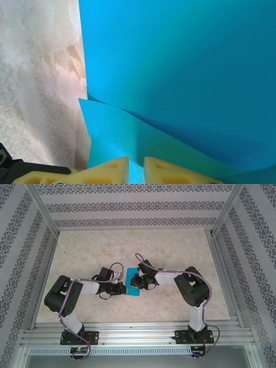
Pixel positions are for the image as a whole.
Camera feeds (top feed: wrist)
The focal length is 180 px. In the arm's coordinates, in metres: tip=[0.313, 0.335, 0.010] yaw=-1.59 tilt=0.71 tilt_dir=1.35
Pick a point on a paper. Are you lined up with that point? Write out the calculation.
Paper: pixel (182, 54)
Spot straight below the gripper: (138, 164)
Offset right in the image ≈ 0.020 m
Offset up in the image ≈ 0.057 m
Image right, in the arm's axes = (cos(yaw), sin(yaw)) = (cos(-1.59), sin(-1.59)) = (-0.019, -1.000)
Image up, in the arm's axes = (-sin(yaw), cos(yaw)) = (1.000, -0.019)
Move = offset right × image right + offset up × image up = 0.020 × (-0.019, -1.000) + 0.057 × (1.000, -0.019) = (0.057, -0.021) m
Goal = tip + move = (0.313, 0.335) + (0.057, -0.021) = (0.370, 0.314) m
Length of the move = √(0.057² + (-0.021)²) = 0.061 m
Lined up (within 0.02 m)? 0.061 ≥ 0.02, so no
